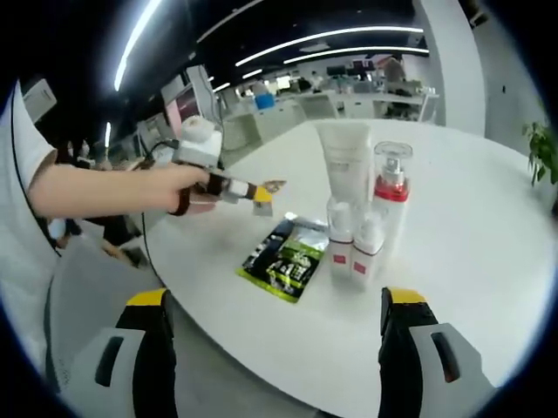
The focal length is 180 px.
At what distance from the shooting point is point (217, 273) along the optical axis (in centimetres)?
29.9

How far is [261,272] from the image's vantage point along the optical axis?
0.277 meters

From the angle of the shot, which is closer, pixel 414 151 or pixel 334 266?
pixel 334 266

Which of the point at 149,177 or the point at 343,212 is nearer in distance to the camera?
the point at 343,212

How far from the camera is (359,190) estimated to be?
0.188 meters

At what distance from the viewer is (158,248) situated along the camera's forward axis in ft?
1.330

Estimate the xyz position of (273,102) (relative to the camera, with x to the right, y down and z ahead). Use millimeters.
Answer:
(-45, -1835, 2766)

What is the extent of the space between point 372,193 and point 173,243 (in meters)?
0.435

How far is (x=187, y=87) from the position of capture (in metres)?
0.511

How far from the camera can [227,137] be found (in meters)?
3.427

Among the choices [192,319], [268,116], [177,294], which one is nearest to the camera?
[192,319]

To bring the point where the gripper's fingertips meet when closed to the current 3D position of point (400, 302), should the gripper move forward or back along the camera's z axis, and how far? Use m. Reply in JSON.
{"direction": "back", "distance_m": 0.054}

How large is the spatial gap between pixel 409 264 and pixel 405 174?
14.7 centimetres

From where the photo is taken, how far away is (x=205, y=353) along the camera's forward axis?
0.181 m

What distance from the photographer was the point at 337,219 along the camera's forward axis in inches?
6.85

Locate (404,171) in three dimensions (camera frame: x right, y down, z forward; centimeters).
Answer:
(12.2, -3.7, 14.3)

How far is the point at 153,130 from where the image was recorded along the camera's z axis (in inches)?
142.26

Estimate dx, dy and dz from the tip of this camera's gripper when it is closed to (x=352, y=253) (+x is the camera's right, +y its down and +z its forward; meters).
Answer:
(0.070, -0.009, 0.053)

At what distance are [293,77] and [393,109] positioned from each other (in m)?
2.959

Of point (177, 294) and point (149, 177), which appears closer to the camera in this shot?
point (149, 177)

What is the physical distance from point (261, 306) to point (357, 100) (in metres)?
2.436

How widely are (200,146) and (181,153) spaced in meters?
0.031

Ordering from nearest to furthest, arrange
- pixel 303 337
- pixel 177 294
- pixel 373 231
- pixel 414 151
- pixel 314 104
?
pixel 373 231
pixel 303 337
pixel 177 294
pixel 414 151
pixel 314 104

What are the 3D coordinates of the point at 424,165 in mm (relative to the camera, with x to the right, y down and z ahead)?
(423, -129, 391)

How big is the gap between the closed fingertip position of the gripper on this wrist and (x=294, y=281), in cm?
13.0

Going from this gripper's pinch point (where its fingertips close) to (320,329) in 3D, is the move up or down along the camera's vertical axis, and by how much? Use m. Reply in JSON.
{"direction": "down", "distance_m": 0.088}

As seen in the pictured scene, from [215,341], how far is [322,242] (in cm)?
22.3
